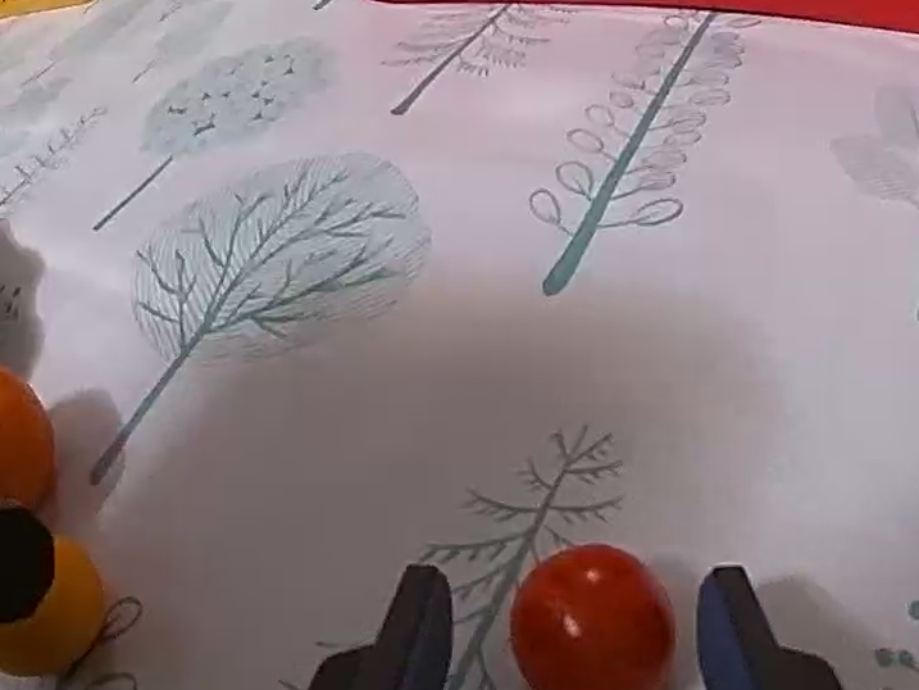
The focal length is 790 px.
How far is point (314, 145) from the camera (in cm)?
24.6
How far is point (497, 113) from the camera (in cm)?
24.5
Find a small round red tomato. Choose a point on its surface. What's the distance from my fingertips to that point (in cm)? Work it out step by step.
Where the fingertips would meet: at (581, 599), depth ≈ 12.9 cm
Small round red tomato: at (591, 626), depth ≈ 11.7 cm
Ahead = object depth − fingertip depth = 11.7 − 12.9 = -1.2 cm
Right of the fingertips ≈ 0.1 cm
Down from the fingertips ≈ 0.1 cm
Total distance = √(ahead² + right² + down²) = √((-1.2)² + 0.1² + 0.1²) = 1.2 cm
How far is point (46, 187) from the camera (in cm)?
26.1
